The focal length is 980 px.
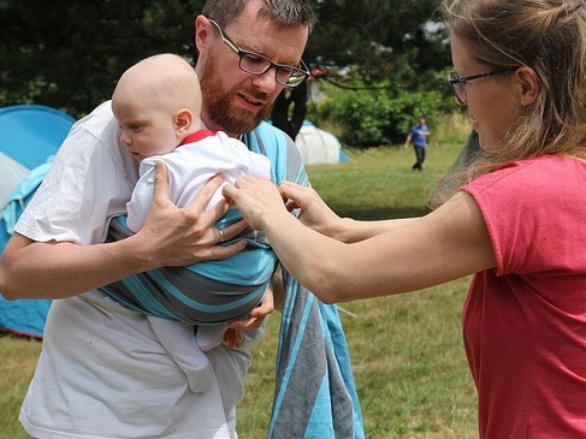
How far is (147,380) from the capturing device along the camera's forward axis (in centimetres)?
208

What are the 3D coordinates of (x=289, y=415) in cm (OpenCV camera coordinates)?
(-1, 46, 232)

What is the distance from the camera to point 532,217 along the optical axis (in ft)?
5.35

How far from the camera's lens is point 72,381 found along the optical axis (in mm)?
2091

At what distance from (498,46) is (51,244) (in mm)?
947

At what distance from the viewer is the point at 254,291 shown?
206cm

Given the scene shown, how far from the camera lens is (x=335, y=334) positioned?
2.51 meters

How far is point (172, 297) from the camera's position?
198 centimetres

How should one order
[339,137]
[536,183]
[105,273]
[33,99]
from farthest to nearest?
1. [339,137]
2. [33,99]
3. [105,273]
4. [536,183]

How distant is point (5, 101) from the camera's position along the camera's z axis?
41.9 ft

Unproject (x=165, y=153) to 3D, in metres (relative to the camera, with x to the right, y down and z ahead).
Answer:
(-0.26, -0.14, 2.02)

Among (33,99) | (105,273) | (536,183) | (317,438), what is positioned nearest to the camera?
(536,183)

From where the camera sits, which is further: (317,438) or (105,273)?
(317,438)

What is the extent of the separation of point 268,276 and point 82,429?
0.50 m

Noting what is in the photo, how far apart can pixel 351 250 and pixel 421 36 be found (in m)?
12.5

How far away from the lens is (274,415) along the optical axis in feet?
7.68

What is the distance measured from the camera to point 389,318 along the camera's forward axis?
25.2 ft

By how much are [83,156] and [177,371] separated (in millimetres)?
489

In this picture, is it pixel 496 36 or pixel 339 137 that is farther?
pixel 339 137

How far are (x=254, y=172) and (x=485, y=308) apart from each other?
59 centimetres

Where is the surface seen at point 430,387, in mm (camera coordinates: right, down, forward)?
(803, 986, 5730)

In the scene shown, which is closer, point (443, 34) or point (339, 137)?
point (443, 34)

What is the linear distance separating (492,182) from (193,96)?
2.32ft
